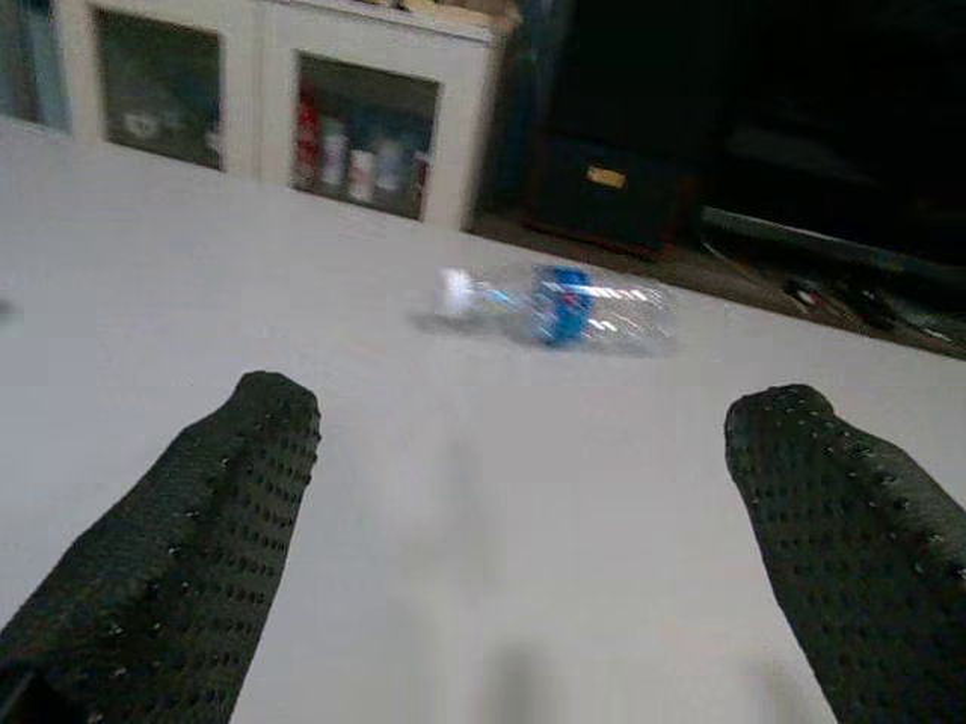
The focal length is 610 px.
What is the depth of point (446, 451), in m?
0.274
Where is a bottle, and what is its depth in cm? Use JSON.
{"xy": [559, 308], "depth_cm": 38.9}
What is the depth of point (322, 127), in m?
1.041
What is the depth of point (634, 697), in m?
0.184
